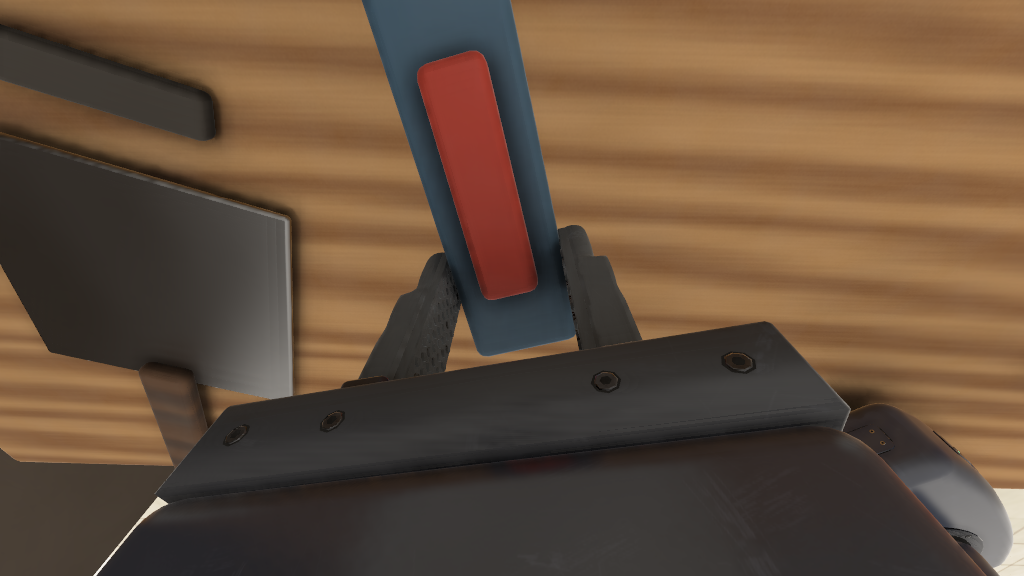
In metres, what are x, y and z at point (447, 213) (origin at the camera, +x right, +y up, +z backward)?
(-0.024, 0.027, -0.133)

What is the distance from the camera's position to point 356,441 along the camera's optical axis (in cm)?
6.2

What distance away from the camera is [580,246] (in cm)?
12.9

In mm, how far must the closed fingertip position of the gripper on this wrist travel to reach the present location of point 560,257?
25

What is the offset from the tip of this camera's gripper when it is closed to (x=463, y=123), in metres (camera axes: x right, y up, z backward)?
(-0.014, 0.039, 0.043)

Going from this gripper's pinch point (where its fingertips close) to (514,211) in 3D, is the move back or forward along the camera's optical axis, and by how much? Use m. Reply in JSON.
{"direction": "back", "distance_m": 0.033}

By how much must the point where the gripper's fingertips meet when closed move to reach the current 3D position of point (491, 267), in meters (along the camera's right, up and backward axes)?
(-0.006, -0.005, 0.026)

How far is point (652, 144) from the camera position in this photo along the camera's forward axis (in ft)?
0.923

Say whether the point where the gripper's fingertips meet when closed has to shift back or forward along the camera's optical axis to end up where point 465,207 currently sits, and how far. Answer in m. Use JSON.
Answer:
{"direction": "back", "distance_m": 0.034}

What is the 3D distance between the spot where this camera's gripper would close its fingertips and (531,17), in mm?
187

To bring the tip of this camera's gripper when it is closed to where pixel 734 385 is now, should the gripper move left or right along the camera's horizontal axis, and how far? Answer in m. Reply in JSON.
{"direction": "right", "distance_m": 0.035}

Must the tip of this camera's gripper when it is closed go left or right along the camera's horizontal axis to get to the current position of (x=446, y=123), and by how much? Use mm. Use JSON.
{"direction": "left", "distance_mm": 19}

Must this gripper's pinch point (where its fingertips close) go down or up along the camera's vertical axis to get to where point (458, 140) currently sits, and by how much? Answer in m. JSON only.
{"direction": "up", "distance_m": 0.034}

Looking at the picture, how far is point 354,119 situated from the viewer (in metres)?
0.276

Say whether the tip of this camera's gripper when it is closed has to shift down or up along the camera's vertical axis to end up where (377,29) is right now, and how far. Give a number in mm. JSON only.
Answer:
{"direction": "up", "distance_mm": 68}

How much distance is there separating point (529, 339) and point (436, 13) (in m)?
0.117

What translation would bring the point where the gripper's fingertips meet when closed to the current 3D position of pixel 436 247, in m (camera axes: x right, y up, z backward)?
(-0.068, 0.025, -0.178)

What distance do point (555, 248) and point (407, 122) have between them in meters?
0.068

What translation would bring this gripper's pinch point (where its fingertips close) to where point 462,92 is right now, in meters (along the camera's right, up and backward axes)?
(-0.013, 0.047, 0.046)

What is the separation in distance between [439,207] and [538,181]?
37 millimetres
